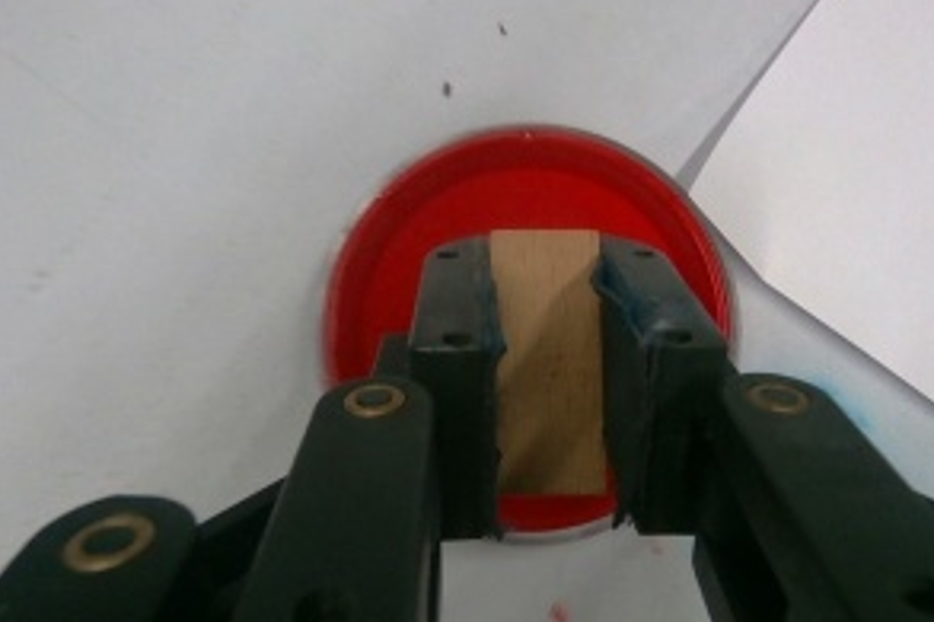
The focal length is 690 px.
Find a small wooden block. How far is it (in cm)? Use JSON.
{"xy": [553, 460], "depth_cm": 10.2}
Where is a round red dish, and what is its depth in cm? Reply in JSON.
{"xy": [524, 177], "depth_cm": 13.5}
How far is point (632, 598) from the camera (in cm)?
13.7
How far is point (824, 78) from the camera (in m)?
0.15
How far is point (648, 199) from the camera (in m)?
0.13
